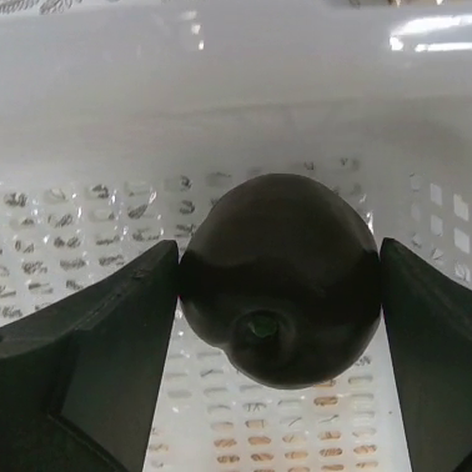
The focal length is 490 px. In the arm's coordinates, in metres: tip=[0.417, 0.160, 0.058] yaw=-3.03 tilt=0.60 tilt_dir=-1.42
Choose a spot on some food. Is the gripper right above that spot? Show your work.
Food: at (281, 265)
Spot straight below the gripper: (279, 253)
Offset right in the picture ≈ 0.002 m
Offset up in the picture ≈ 0.007 m, ignoring height (the point only appears below the landing spot because of the viewpoint)
Picture right, in the arm's axes = (cos(yaw), sin(yaw)) = (cos(-3.03), sin(-3.03)) = (-0.994, -0.111)
Picture up, in the arm's axes = (-sin(yaw), cos(yaw)) = (0.111, -0.994)
Move = offset right · picture right + offset up · picture up = 0.002 · (-0.994, -0.111) + 0.007 · (0.111, -0.994) = (-0.001, -0.007) m
New position = tip + move = (0.417, 0.160) + (-0.001, -0.007) = (0.416, 0.153) m
Distance to move = √((-0.001)² + (-0.007)²) = 0.007 m
Lined up (within 0.02 m)? 0.007 < 0.02, so yes
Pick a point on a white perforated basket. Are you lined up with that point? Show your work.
White perforated basket: at (13, 131)
Spot straight below the gripper: (279, 253)
Offset right in the picture ≈ -0.098 m
Offset up in the picture ≈ 0.031 m
Picture right, in the arm's axes = (cos(yaw), sin(yaw)) = (cos(-3.03), sin(-3.03)) = (-0.994, -0.111)
Picture up, in the arm's axes = (-sin(yaw), cos(yaw)) = (0.111, -0.994)
Move = offset right · picture right + offset up · picture up = -0.098 · (-0.994, -0.111) + 0.031 · (0.111, -0.994) = (0.101, -0.020) m
New position = tip + move = (0.417, 0.160) + (0.101, -0.020) = (0.518, 0.140) m
Distance to move = √(0.101² + (-0.020)²) = 0.103 m
Lined up (within 0.02 m)? 0.103 ≥ 0.02, so no
